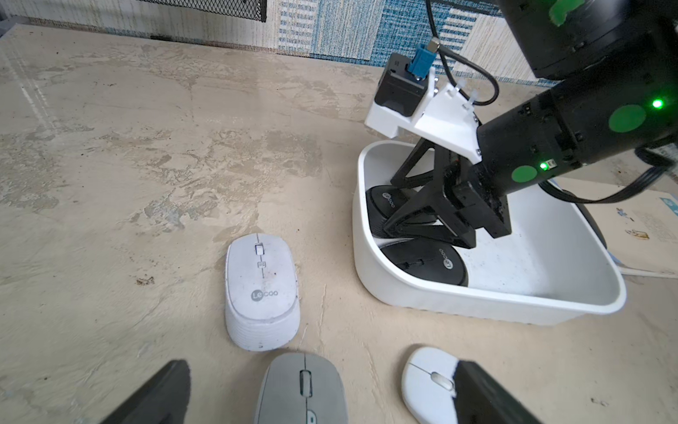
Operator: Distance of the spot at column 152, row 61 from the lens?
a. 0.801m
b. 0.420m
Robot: b. 0.420m
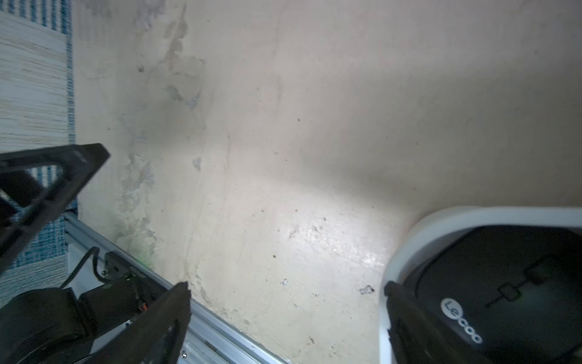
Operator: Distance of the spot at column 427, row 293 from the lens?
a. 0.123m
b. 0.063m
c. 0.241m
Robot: a. 0.123m
